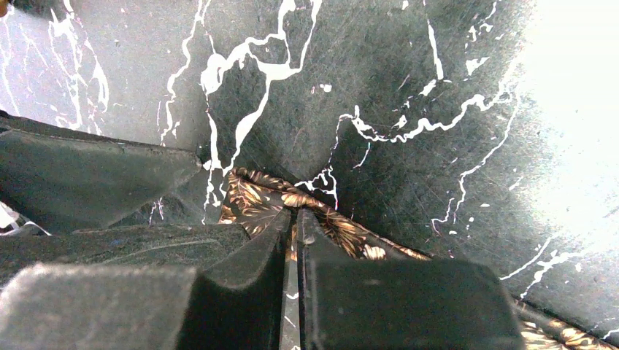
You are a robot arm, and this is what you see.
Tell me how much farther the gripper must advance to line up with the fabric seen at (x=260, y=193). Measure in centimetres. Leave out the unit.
1.0
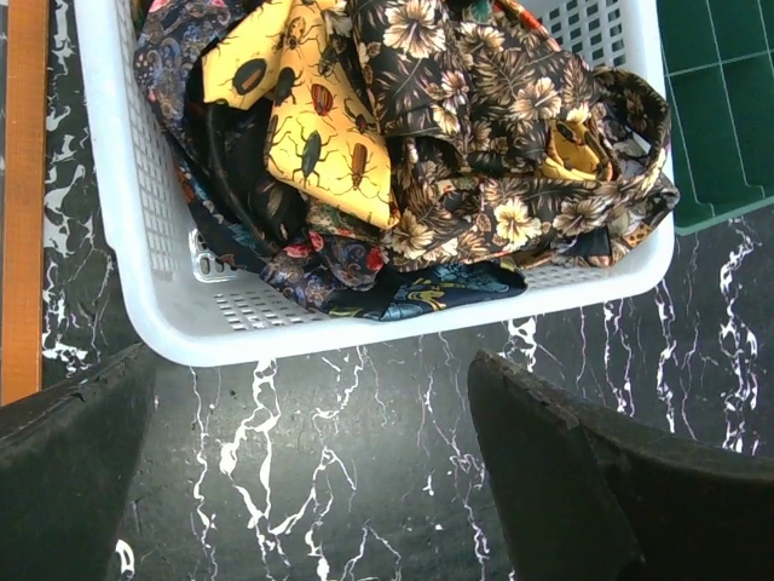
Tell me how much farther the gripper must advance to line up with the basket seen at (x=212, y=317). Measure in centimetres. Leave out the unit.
9.0
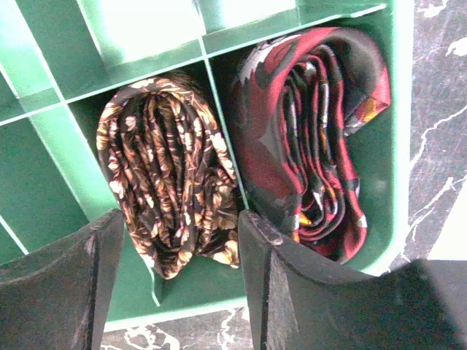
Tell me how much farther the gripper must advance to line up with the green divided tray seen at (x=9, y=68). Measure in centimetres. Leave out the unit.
8.6
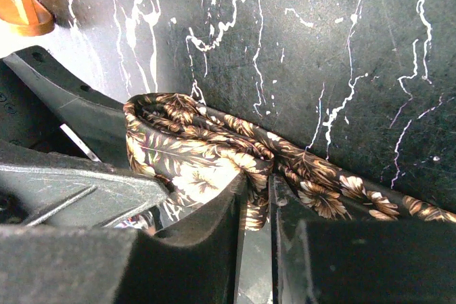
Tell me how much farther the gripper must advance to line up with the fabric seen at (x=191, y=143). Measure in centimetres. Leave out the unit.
1.1
